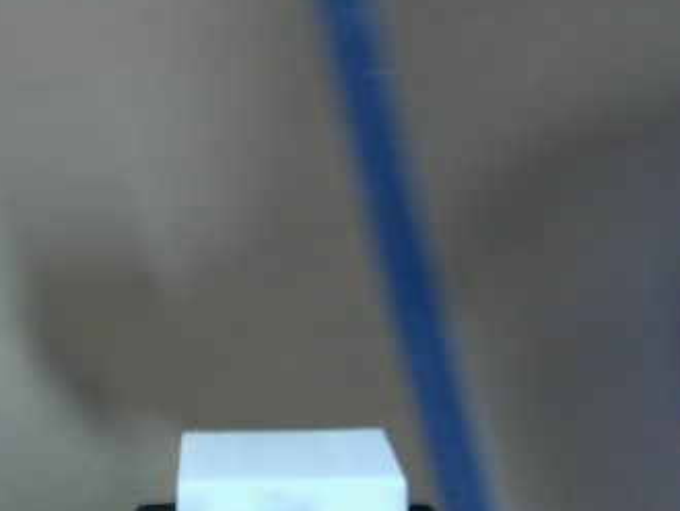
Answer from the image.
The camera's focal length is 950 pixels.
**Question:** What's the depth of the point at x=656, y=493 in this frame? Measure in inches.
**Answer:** 8.5in

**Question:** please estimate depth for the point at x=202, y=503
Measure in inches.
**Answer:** 5.3in

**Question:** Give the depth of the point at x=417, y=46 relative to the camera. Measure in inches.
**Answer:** 7.7in

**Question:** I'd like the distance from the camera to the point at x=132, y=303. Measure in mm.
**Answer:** 197mm

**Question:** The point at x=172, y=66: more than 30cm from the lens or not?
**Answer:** nope

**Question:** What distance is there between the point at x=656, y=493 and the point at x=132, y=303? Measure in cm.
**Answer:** 11.8cm

